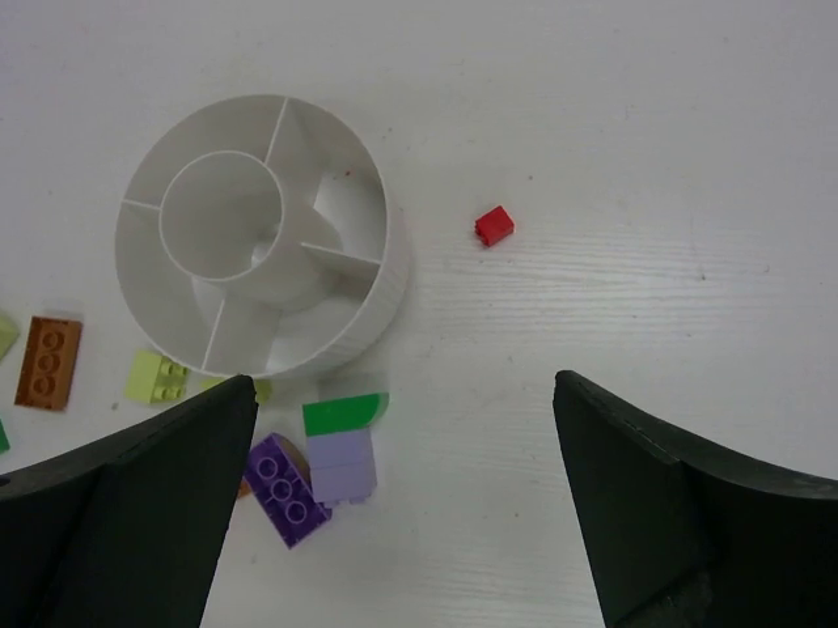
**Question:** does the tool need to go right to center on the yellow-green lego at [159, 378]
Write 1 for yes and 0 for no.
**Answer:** 0

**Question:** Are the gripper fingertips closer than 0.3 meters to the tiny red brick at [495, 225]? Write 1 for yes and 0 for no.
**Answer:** 1

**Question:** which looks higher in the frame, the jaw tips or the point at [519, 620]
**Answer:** The jaw tips.

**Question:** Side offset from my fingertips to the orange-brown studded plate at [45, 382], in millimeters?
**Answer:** Left: 259 millimeters.

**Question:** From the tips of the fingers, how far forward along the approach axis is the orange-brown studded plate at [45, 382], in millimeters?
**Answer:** ~116 millimeters.

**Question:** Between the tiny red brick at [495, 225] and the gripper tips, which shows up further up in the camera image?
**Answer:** The tiny red brick at [495, 225].

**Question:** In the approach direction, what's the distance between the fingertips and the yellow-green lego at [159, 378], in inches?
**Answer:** ~4 inches.

